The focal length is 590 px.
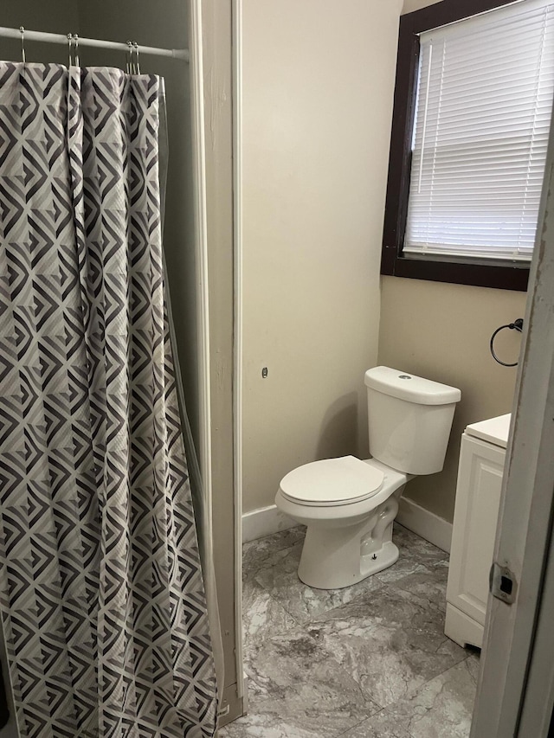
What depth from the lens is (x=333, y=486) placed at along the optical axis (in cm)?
226

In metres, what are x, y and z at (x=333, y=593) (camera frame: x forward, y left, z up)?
(2.32, -0.22, -0.88)

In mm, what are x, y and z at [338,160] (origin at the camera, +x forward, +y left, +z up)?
(2529, -265, 892)

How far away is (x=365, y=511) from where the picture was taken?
2215 mm

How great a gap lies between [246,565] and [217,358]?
129 centimetres

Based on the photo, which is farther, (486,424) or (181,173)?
(486,424)

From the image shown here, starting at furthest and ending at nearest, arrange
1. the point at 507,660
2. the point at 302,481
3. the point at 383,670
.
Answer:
the point at 302,481 → the point at 383,670 → the point at 507,660

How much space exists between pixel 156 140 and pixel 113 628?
114 centimetres

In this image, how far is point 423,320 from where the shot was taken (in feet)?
8.50

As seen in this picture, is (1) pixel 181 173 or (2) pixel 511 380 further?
(2) pixel 511 380

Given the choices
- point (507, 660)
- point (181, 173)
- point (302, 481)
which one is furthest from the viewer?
point (302, 481)

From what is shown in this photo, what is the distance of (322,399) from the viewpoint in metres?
2.75

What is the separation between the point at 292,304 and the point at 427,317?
59cm

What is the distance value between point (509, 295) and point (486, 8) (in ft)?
3.43

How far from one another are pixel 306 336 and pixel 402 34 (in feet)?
4.40

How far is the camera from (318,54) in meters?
2.37

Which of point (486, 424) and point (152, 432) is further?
point (486, 424)

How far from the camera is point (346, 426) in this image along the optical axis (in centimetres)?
288

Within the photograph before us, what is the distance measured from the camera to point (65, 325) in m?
1.33

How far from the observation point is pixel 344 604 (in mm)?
2256

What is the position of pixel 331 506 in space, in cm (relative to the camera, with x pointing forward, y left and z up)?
(217, -20, -51)

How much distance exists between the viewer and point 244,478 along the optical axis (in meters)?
2.61

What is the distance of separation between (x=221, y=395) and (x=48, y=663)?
31.3 inches
